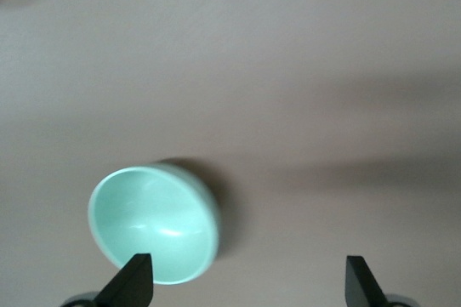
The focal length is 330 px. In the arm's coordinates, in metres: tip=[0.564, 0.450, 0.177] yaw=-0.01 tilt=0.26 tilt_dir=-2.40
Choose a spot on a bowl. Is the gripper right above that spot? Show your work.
Bowl: at (154, 224)
Spot straight below the gripper: (295, 152)
Error right in the picture ~ -0.154 m
Error up in the picture ~ -0.087 m
Picture right, in the arm's axes = (cos(yaw), sin(yaw)) = (cos(-0.01), sin(-0.01)) = (1.000, -0.010)
Picture up, in the arm's axes = (-sin(yaw), cos(yaw)) = (0.010, 1.000)
Move = error right * picture right + error up * picture up = -0.154 * (1.000, -0.010) + (-0.087) * (0.010, 1.000) = (-0.155, -0.085) m
Target = tip + move = (0.564, 0.450) + (-0.155, -0.085) = (0.409, 0.365) m
Distance to move = sqrt((-0.155)**2 + (-0.085)**2) = 0.177 m
Lined up (within 0.02 m)? 0.177 >= 0.02, so no
